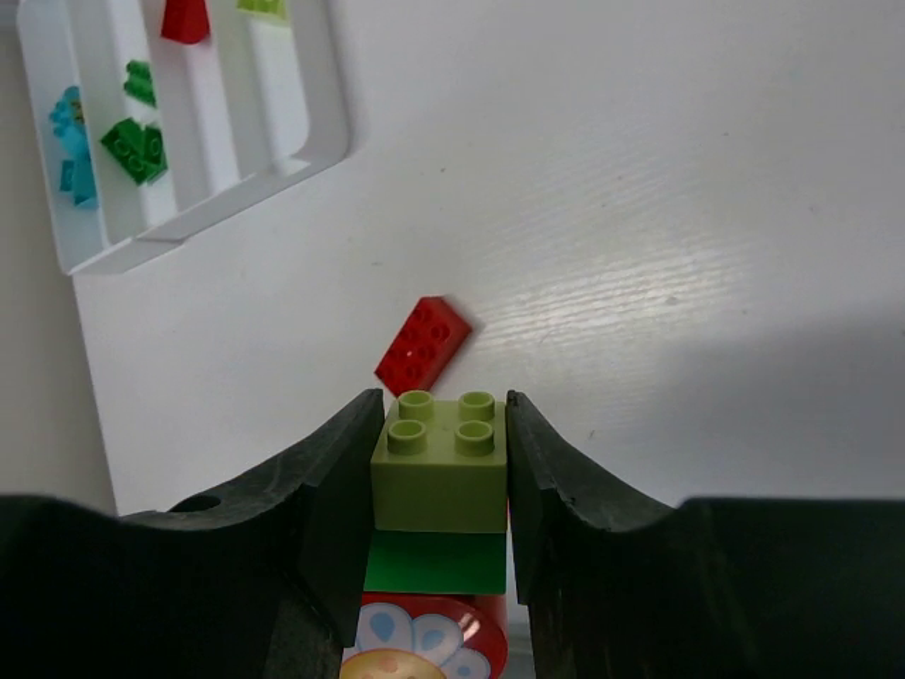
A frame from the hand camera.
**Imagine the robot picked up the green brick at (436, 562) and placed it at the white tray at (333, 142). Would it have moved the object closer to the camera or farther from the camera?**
Farther

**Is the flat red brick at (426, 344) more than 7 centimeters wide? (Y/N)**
N

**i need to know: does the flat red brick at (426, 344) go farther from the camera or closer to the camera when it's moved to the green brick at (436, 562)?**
Closer

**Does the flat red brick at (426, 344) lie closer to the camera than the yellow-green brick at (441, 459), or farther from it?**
Farther

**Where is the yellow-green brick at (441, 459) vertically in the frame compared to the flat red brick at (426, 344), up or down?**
Down

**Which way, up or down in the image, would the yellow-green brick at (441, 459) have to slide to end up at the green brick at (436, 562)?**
Down

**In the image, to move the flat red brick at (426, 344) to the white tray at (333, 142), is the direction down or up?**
Up

